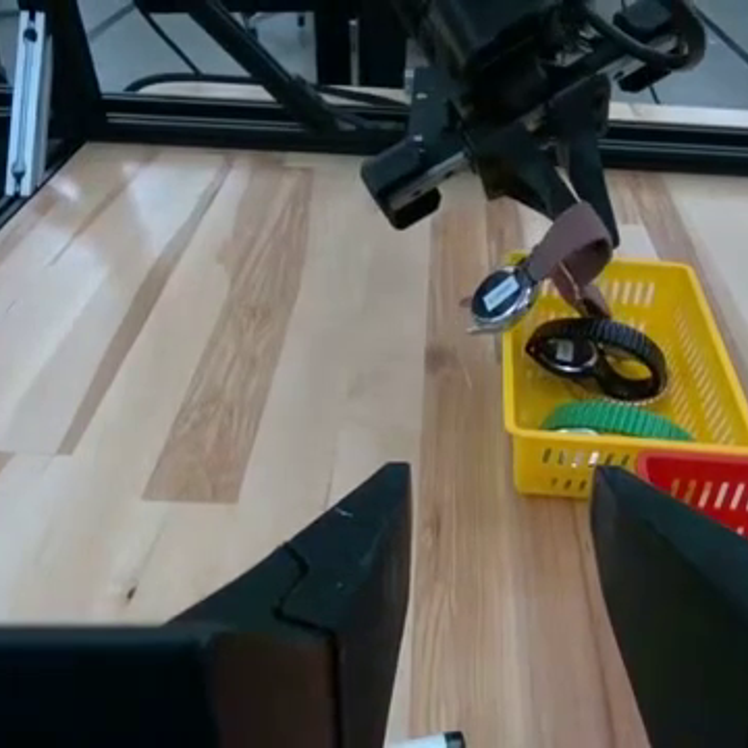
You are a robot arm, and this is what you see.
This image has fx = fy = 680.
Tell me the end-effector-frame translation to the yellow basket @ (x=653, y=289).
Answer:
right 11.6 cm, down 3.8 cm, forward 30.0 cm
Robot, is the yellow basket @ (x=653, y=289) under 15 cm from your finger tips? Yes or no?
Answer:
no
